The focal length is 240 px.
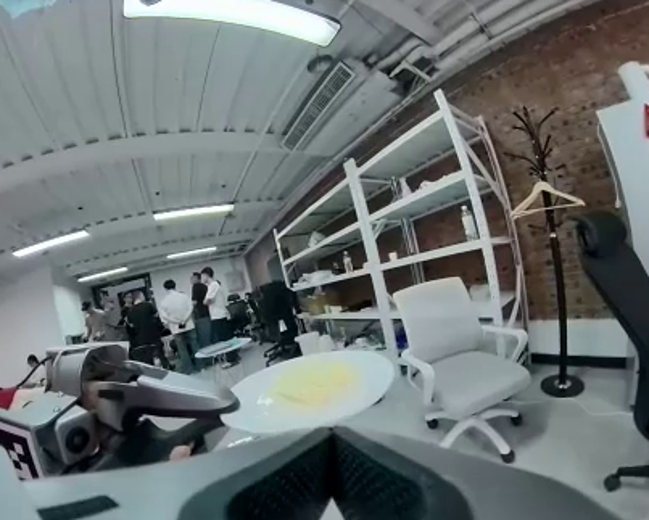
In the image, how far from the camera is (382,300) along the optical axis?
1.919 metres

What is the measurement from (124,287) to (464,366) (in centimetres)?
602.3

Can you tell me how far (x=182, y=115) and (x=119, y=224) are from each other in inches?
95.55

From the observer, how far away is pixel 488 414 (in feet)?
2.830

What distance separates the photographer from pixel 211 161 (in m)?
2.948

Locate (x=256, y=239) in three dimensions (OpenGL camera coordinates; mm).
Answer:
(-1390, 450, -4998)

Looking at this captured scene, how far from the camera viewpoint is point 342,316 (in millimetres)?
2480

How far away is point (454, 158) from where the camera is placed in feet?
5.948

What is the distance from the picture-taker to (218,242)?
4944mm

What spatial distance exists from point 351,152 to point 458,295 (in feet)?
7.403

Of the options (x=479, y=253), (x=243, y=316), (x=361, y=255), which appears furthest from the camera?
(x=243, y=316)

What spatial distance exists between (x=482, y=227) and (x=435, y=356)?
2.362 ft

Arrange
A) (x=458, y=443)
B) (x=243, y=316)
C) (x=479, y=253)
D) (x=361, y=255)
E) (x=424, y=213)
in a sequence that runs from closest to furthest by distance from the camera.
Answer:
1. (x=458, y=443)
2. (x=479, y=253)
3. (x=424, y=213)
4. (x=361, y=255)
5. (x=243, y=316)

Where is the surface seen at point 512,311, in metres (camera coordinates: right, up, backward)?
(1.146, -0.275, -1.221)

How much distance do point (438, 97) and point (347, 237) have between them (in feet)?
4.964

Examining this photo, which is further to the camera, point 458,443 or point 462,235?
point 462,235

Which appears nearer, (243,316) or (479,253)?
(479,253)

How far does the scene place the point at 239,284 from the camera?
4998 millimetres

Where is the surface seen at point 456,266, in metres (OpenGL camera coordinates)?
(1.114, -0.027, -1.907)

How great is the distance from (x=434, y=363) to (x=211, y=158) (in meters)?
3.202

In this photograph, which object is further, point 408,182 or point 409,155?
point 408,182

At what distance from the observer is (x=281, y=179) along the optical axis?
3.818m

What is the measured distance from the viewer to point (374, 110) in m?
2.171
